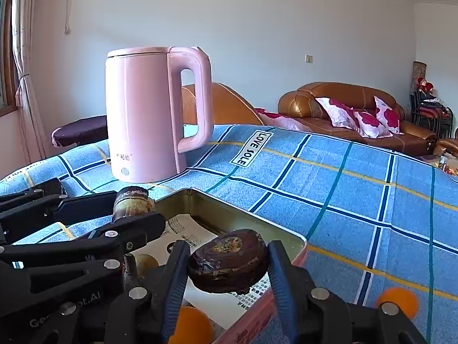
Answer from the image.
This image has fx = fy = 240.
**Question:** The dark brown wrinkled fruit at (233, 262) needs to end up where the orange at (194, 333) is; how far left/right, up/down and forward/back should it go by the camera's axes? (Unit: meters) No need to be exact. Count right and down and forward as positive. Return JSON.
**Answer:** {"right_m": -0.02, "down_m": 0.06, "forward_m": 0.03}

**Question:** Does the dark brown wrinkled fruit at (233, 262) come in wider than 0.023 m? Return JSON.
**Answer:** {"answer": true}

